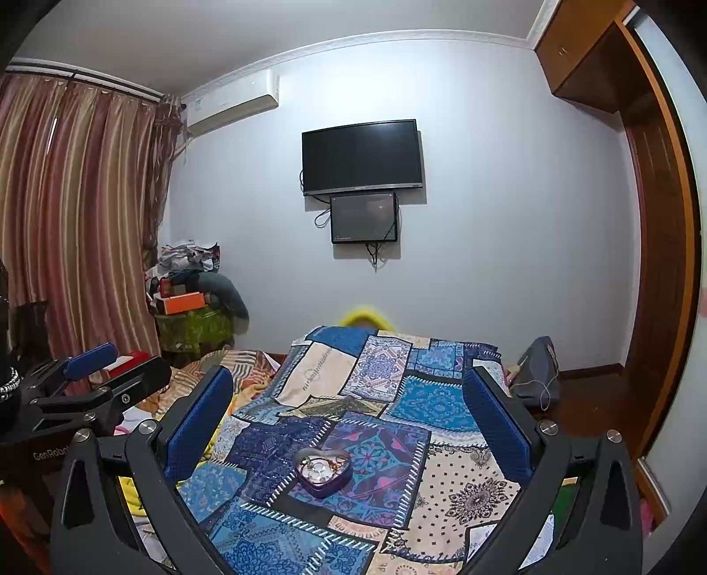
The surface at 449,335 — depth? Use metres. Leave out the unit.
1.570
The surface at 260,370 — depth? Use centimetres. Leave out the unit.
114.0
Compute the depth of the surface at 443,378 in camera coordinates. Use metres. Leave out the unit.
0.786
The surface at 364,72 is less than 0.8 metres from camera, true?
no
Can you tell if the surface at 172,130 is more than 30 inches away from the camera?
yes
